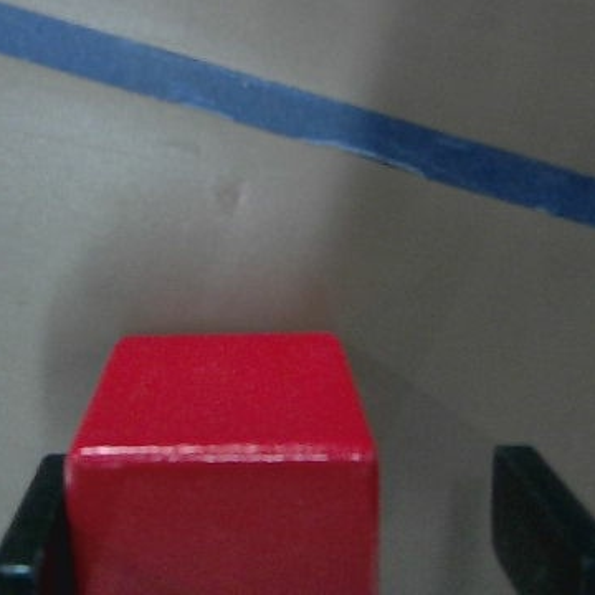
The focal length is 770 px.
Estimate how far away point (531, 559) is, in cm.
13.0
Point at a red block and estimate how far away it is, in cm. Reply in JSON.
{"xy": [222, 463], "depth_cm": 11.9}
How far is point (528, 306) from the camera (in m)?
0.164
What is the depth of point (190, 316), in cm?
16.6
